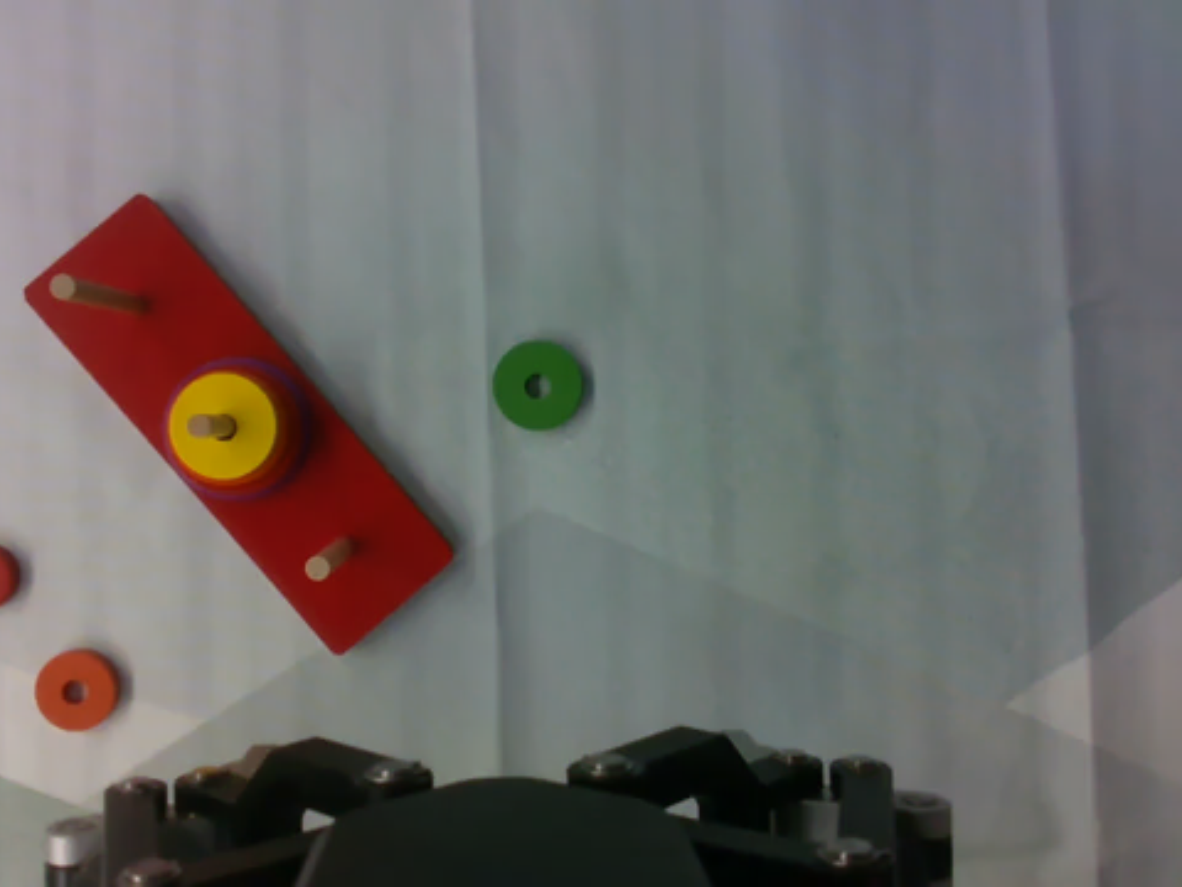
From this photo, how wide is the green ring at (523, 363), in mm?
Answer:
33 millimetres
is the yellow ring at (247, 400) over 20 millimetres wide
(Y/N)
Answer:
Y
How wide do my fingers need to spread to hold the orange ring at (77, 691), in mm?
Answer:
30 millimetres
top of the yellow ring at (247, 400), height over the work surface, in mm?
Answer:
42 millimetres
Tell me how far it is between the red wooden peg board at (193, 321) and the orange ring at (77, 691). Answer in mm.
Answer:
146 millimetres
